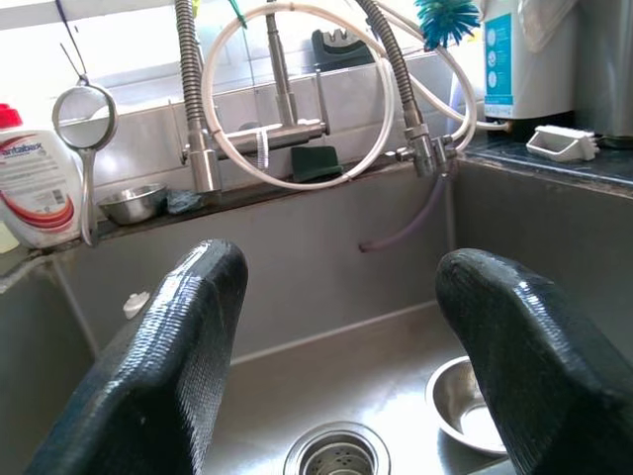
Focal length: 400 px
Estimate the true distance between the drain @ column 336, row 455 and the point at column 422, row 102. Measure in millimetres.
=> That's roughly 427 millimetres.
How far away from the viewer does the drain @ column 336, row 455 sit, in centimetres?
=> It's roughly 40.9 centimetres from the lens.
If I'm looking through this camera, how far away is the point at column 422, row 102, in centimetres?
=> It's 50.6 centimetres away.
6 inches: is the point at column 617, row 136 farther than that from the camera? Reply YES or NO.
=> YES
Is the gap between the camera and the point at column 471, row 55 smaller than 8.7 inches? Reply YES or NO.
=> NO
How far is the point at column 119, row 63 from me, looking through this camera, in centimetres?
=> Close to 55.5 centimetres.
